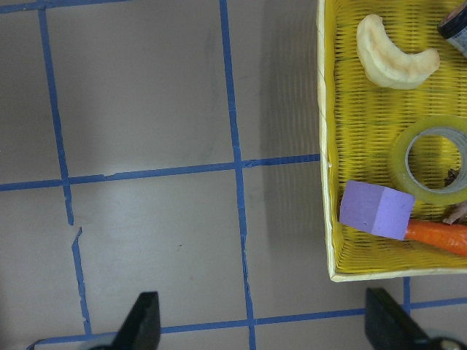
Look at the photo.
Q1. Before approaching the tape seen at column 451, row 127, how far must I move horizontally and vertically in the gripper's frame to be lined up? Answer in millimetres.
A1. It's 251 millimetres right and 90 millimetres up in the gripper's frame.

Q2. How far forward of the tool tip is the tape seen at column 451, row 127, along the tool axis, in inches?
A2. The tape seen at column 451, row 127: 10.5 inches.

